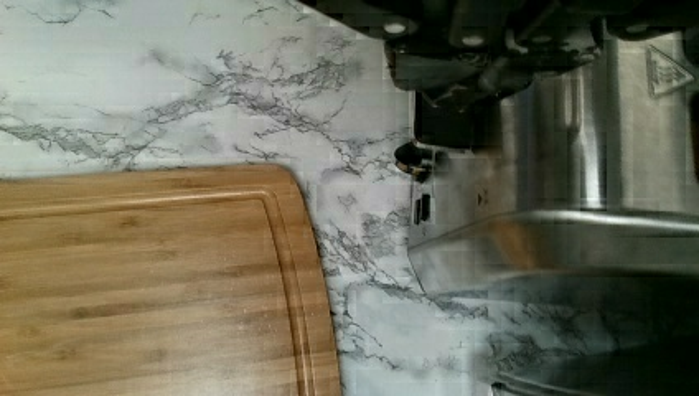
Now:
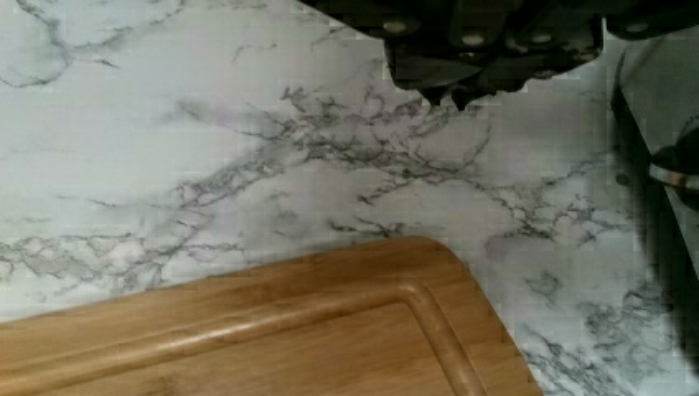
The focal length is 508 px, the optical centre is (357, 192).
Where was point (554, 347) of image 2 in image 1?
[341, 233]
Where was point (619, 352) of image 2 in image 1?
[375, 241]
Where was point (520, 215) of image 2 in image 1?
[346, 159]
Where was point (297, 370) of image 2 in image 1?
[199, 223]
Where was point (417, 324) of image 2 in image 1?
[265, 211]
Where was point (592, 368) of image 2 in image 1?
[358, 247]
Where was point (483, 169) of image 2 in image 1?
[334, 127]
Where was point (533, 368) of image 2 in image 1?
[326, 241]
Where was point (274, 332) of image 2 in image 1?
[190, 203]
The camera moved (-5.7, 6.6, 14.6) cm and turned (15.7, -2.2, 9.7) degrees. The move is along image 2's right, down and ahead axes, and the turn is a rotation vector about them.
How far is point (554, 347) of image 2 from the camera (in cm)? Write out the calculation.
Match in image 1: (341, 233)
Lens distortion: small
With the camera's turn undone = (341, 233) rotated by (-15.7, 2.2, -9.7) degrees = (380, 380)
Shift in x = 380 − 554 = -174 px
Pixels from centre = 380 − 357 = 23 px
Depth = (focal length × move right − pixels from centre × move ahead) / shift = (508 × (-5.7) − 23 × 14.6) / (-174) = (-2895.6 − 335.8) / (-174) = -3231.4 / (-174) = 18.6 cm
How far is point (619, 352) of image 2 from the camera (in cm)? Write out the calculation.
Match in image 1: (375, 241)
Lens distortion: small
With the camera's turn undone = (375, 241) rotated by (-15.7, 2.2, -9.7) degrees = (417, 383)
Shift in x = 417 − 619 = -202 px
Pixels from centre = 417 − 357 = 60 px
Depth = (focal length × move right − pixels from centre × move ahead) / shift = (508 × (-5.7) − 60 × 14.6) / (-202) = (-2895.6 − 876) / (-202) = -3771.6 / (-202) = 18.7 cm
